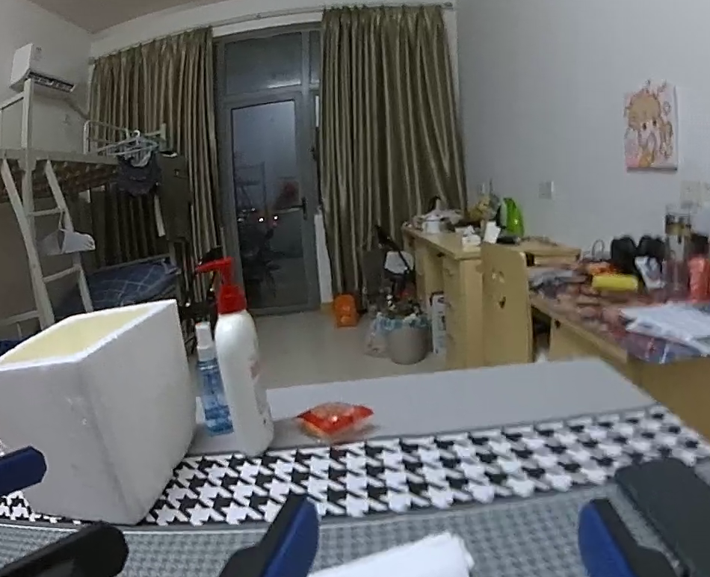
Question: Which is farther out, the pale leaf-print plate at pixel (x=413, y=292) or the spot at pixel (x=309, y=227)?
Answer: Pale leaf-print plate not visible

